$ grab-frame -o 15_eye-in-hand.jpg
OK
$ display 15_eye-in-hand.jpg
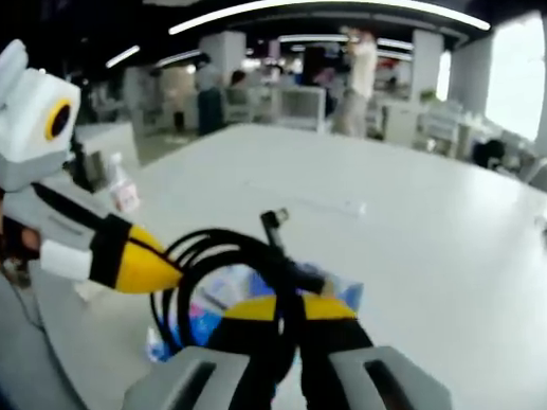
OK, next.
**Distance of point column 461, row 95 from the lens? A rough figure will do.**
323 centimeters

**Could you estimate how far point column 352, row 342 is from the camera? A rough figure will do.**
6 centimeters

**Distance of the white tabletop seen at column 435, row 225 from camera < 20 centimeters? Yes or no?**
no

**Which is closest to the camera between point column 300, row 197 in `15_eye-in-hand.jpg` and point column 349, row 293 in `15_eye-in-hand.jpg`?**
point column 349, row 293 in `15_eye-in-hand.jpg`

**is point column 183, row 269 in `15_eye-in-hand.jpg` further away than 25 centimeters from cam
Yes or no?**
no

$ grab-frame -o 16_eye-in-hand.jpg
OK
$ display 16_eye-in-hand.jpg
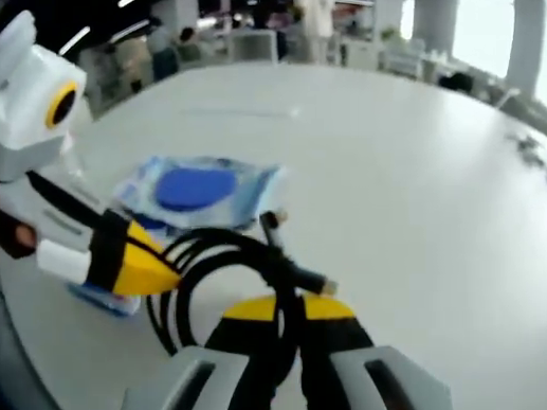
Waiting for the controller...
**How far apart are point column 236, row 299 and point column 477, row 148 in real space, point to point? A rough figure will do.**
52 centimeters

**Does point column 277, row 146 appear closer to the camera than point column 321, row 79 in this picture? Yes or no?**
yes

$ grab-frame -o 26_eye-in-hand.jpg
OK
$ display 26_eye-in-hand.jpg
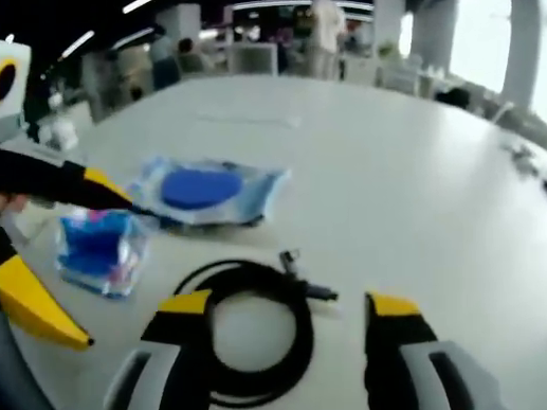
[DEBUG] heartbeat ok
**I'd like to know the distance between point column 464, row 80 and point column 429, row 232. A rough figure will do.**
381 centimeters

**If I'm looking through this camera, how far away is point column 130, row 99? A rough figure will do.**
371 centimeters

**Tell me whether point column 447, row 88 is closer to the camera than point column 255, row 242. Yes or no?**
no

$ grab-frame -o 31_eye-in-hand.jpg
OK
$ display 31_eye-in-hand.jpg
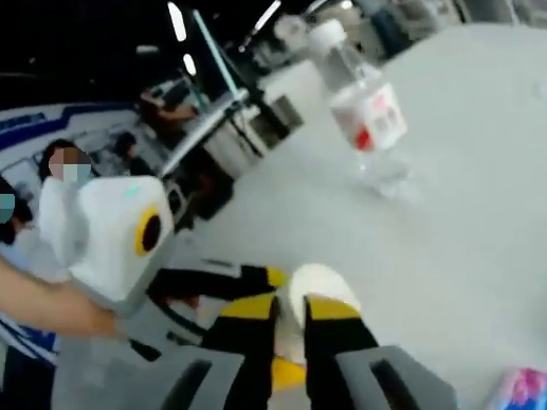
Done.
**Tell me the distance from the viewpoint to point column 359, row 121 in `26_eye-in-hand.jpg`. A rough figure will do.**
46 centimeters

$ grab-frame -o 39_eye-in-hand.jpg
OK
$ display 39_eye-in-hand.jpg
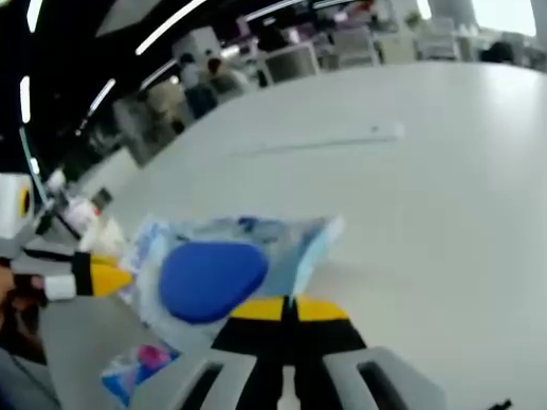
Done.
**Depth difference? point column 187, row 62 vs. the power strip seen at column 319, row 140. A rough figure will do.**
249 centimeters

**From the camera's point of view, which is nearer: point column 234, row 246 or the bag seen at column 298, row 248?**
the bag seen at column 298, row 248

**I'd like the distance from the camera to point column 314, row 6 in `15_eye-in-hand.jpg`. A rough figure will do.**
335 centimeters

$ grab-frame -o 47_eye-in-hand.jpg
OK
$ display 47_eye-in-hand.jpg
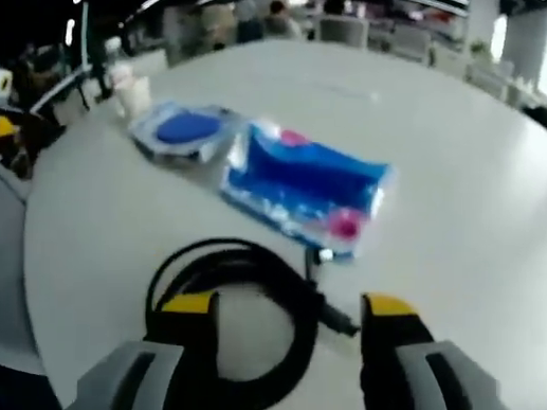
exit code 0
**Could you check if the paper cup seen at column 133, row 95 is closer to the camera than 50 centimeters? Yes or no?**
yes

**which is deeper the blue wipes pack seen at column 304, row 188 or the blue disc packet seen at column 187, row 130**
the blue disc packet

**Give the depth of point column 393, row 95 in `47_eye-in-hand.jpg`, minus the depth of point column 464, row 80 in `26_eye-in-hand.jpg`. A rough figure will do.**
-173 centimeters

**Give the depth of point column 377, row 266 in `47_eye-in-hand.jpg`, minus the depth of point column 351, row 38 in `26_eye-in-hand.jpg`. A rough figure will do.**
-393 centimeters

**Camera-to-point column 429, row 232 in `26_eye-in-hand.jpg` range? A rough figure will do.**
21 centimeters

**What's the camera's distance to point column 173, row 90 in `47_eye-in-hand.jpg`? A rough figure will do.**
45 centimeters

